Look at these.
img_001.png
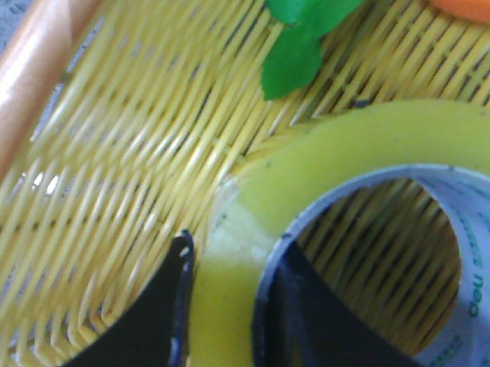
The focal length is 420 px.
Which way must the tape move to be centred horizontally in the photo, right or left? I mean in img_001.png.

Left

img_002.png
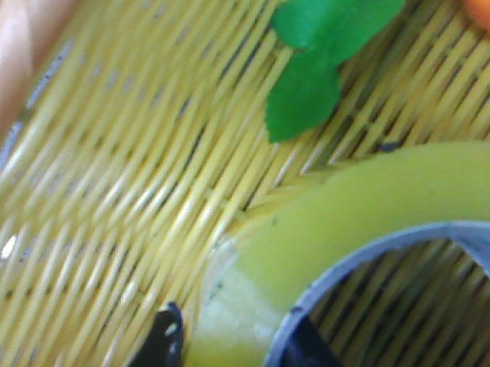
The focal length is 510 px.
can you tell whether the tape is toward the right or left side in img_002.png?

Right

